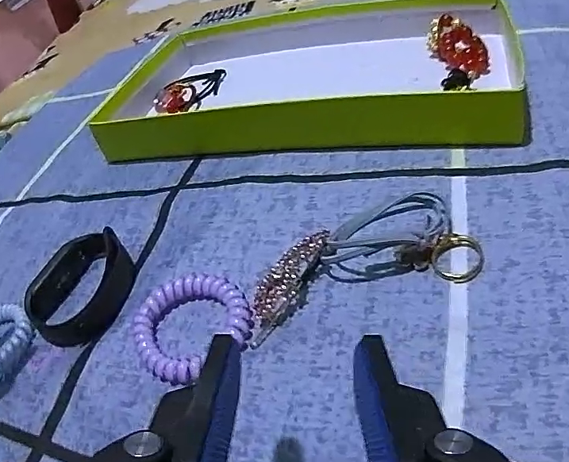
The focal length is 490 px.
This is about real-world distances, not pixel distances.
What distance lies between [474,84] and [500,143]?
0.067 m

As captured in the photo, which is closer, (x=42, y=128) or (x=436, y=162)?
(x=436, y=162)

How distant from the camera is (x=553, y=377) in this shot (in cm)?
14.1

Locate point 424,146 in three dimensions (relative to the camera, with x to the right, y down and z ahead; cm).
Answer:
(7.3, -4.4, 24.8)

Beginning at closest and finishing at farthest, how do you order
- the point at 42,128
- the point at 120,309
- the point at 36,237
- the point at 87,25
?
the point at 120,309
the point at 36,237
the point at 42,128
the point at 87,25

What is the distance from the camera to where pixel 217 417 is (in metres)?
0.092

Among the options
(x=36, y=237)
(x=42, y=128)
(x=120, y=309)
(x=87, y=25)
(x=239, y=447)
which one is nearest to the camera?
(x=239, y=447)

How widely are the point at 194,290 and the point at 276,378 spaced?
0.061m

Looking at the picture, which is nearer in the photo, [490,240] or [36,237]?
[490,240]

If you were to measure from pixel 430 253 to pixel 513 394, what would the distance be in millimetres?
71

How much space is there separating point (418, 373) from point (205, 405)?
0.093m

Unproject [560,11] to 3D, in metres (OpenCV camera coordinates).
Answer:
(0.228, -0.182, 0.328)

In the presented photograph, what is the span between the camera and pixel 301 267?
0.680ft

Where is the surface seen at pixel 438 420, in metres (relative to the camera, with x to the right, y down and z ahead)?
(0.030, 0.037, 0.087)

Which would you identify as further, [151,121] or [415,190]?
[151,121]

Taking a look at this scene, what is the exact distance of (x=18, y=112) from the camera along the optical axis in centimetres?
69.0

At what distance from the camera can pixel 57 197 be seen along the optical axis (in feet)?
1.053

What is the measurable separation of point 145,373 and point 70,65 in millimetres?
781

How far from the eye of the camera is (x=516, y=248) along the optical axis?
0.184m

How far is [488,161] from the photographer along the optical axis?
226 millimetres

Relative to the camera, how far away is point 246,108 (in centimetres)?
26.6

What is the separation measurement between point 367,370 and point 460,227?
0.116 metres

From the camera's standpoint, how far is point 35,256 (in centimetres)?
27.4
